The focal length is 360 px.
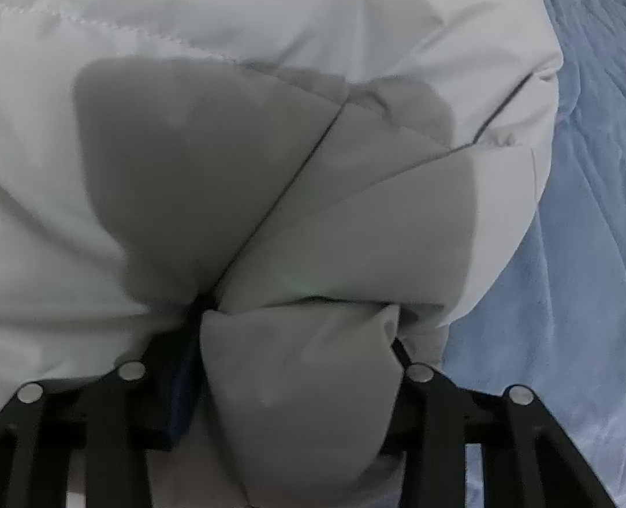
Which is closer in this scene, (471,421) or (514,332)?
(471,421)

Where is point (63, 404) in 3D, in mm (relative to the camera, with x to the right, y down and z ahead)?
(-60, 39, 65)

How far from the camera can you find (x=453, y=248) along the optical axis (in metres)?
0.103

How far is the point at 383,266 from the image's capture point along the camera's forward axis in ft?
0.324

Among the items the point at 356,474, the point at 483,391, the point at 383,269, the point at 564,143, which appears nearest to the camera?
the point at 356,474

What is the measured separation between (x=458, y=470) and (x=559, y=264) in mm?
148

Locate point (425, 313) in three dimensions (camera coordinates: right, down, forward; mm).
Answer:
(36, 19, 107)

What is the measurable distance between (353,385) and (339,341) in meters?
0.013

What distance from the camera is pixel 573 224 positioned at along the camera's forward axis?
0.539 feet

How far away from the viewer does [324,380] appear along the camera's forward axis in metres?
0.083

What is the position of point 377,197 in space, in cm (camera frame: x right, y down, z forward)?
(2.0, -1.7, 10.3)

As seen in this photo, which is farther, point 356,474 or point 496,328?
point 496,328

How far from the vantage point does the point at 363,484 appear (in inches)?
2.84

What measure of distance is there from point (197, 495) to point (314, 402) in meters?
0.044

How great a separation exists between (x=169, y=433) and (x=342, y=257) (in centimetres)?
6.4

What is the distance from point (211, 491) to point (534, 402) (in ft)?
0.287

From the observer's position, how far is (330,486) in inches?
2.81

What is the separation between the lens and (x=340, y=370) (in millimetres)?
85

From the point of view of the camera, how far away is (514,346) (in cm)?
13.1

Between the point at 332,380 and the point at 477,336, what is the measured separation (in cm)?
9.0

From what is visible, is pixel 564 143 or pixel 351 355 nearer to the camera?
pixel 351 355

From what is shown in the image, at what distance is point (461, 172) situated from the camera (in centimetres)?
10.5

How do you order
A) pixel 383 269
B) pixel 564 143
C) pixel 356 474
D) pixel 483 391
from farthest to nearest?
pixel 564 143
pixel 483 391
pixel 383 269
pixel 356 474
